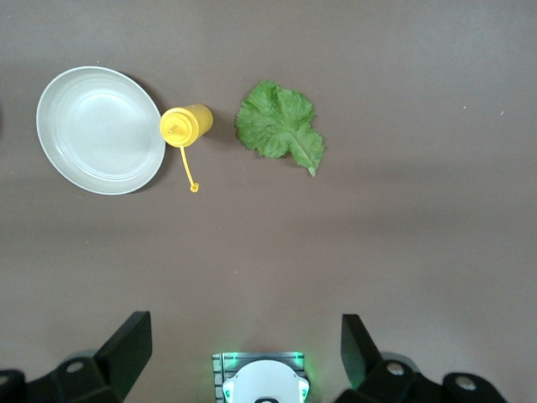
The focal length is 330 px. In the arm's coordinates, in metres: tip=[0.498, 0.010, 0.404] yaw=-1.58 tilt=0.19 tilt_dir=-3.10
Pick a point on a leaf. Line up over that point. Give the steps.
Leaf: pixel (274, 115)
Spot straight below the gripper: (258, 165)
Error right in the picture ≈ 0.026 m
Error up in the picture ≈ 0.081 m
Picture right, in the arm's axes = (cos(yaw), sin(yaw)) = (cos(-1.58), sin(-1.58)) = (-0.009, -1.000)
Picture up, in the arm's axes = (-sin(yaw), cos(yaw)) = (1.000, -0.009)
Move = error right × picture right + error up × picture up = 0.026 × (-0.009, -1.000) + 0.081 × (1.000, -0.009) = (0.081, -0.027) m
Target = tip + move = (0.498, 0.010) + (0.081, -0.027) = (0.579, -0.017) m
Length of the move = √(0.081² + (-0.027)²) = 0.085 m
Lined up to begin with (within 0.02 m)? 0.085 ≥ 0.02, so no
